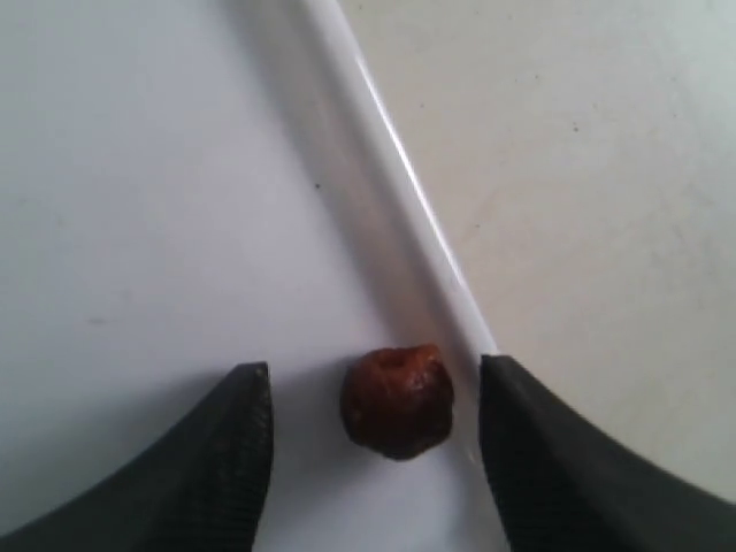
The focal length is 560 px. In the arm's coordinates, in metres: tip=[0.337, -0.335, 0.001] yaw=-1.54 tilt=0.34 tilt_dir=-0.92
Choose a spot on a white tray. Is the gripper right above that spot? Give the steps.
White tray: pixel (139, 207)
Spot straight below the gripper: (374, 401)
Gap right in the image: about -0.046 m
Gap up in the image: about 0.041 m
Image right, in the arm's axes = (cos(yaw), sin(yaw)) = (cos(-1.54), sin(-1.54)) = (0.031, -1.000)
Image up, in the arm's axes = (-sin(yaw), cos(yaw)) = (1.000, 0.031)
Move = gap right * image right + gap up * image up = -0.046 * (0.031, -1.000) + 0.041 * (1.000, 0.031) = (0.040, 0.047) m
Goal = tip + move = (0.337, -0.335) + (0.040, 0.047) = (0.377, -0.288) m
Length of the move = sqrt(0.040^2 + 0.047^2) = 0.062 m
Lined up (within 0.02 m)? 0.062 >= 0.02, so no
